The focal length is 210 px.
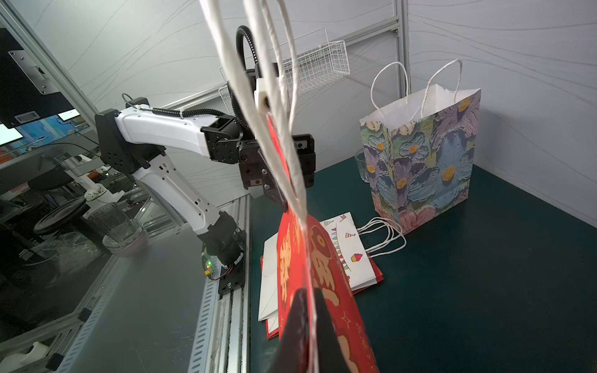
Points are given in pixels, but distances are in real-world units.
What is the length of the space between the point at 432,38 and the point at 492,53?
7.43 inches

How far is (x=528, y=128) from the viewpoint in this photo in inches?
19.32

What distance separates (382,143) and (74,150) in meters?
1.044

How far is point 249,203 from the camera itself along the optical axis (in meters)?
0.845

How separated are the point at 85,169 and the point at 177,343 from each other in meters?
0.723

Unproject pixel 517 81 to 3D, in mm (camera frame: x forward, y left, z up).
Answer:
(482, -486, 214)

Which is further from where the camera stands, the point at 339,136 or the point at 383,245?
the point at 339,136

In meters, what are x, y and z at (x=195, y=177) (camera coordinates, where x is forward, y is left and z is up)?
(0.824, 0.435, 0.017)

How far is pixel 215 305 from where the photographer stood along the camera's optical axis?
526 millimetres

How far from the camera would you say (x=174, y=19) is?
0.584 m

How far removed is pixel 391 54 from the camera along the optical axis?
77.2 cm

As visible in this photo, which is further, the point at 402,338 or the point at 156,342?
the point at 156,342

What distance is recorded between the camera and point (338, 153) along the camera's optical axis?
2.923ft

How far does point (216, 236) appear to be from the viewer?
534 mm

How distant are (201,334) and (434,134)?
65.1cm

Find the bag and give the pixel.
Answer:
(290,258)

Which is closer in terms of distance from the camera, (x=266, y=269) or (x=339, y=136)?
(x=266, y=269)

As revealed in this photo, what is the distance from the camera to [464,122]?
0.434m
